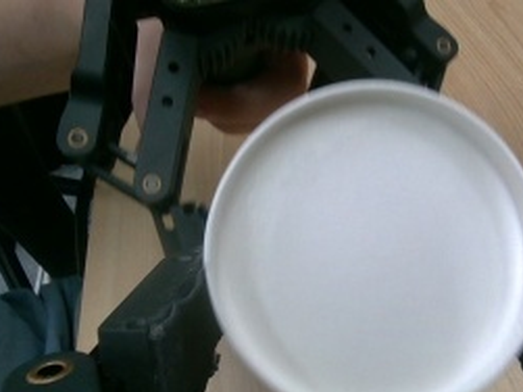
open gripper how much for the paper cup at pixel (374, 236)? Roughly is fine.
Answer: 6 cm
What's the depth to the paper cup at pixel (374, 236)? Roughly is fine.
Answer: 8 cm
